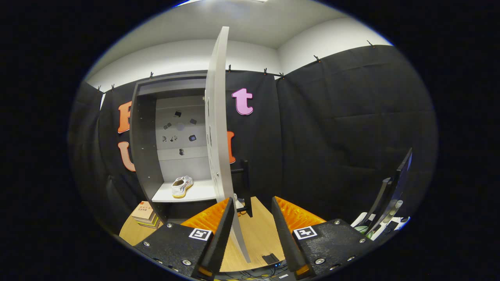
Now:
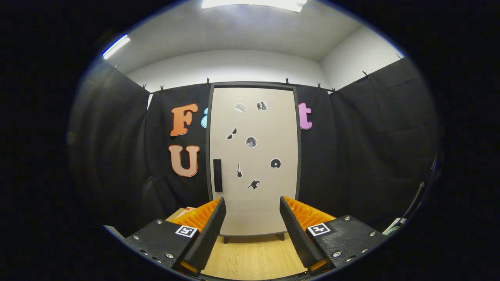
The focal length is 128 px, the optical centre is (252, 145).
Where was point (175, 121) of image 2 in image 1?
[121, 118]
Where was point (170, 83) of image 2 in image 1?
[121, 81]
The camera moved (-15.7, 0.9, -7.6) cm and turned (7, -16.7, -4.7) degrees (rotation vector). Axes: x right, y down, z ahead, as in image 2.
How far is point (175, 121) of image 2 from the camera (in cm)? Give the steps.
In image 1: (121, 118)
Lens distortion: too large to triangulate
Depth by eye ≈ 106.4 cm
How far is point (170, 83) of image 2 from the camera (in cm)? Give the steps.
In image 1: (121, 81)
Lens distortion: too large to triangulate
Depth by eye ≈ 118.6 cm
